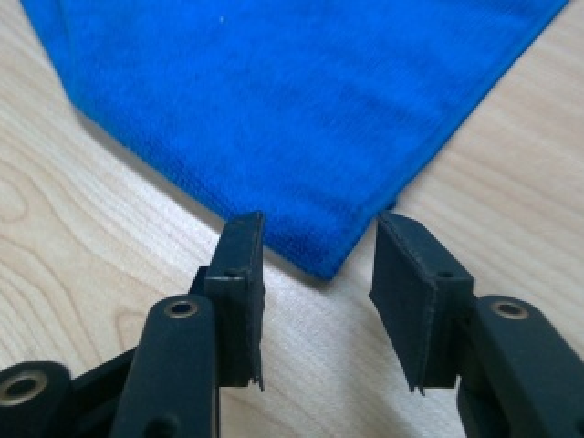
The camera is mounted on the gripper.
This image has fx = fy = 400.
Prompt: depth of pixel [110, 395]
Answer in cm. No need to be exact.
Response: 6

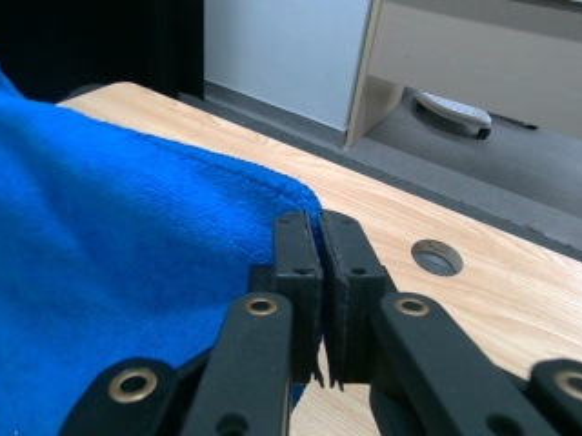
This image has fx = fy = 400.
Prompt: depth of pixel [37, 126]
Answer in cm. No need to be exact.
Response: 16

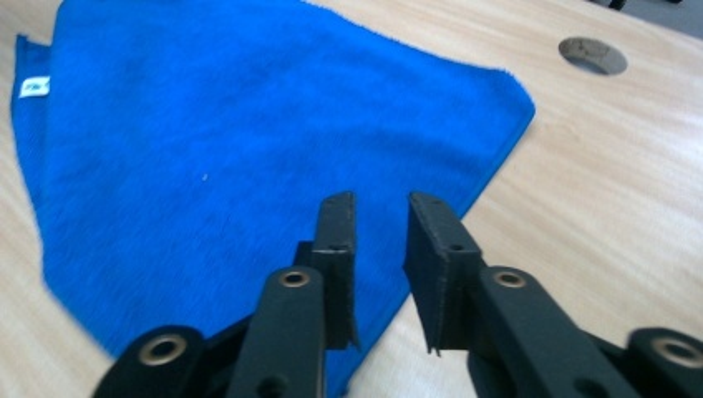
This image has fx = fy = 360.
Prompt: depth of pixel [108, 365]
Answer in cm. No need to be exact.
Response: 14

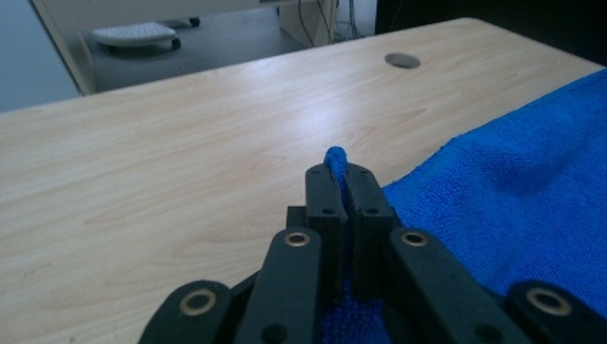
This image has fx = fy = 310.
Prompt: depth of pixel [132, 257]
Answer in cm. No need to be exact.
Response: 20

